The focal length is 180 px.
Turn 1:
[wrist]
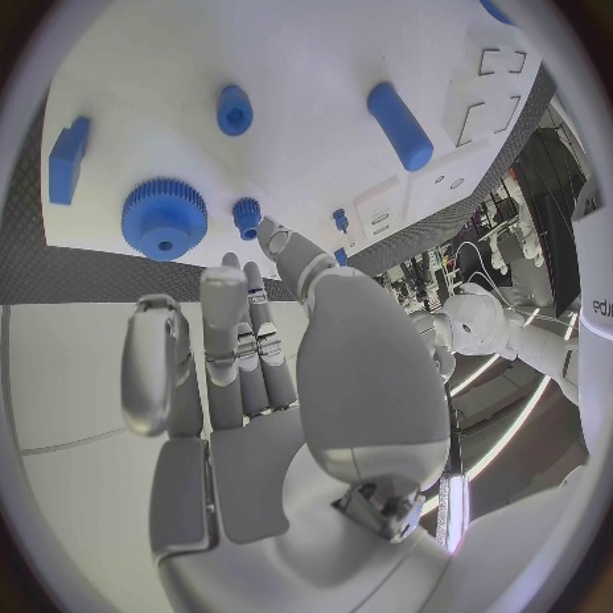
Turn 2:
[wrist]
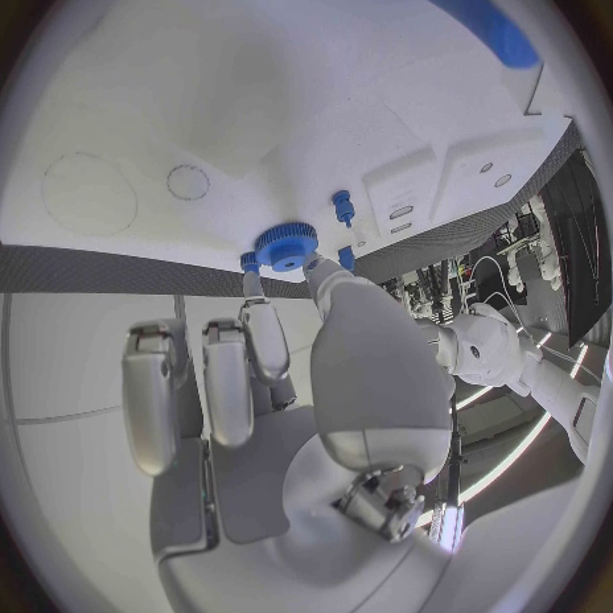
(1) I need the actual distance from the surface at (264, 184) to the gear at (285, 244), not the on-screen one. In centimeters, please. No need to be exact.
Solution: ~6 centimetres.
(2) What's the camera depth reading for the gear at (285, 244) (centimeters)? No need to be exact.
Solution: ~15 centimetres.
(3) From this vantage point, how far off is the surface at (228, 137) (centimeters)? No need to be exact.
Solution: ~6 centimetres.
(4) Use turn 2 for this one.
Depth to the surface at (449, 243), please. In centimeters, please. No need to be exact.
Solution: ~32 centimetres.
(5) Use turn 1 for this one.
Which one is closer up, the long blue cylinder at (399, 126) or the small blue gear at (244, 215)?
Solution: The long blue cylinder.
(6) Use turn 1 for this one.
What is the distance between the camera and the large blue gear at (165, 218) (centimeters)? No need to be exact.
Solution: ~8 centimetres.
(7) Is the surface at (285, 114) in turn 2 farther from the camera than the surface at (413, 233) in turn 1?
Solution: No.
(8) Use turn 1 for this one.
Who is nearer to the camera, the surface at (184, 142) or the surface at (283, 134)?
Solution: The surface at (184, 142).
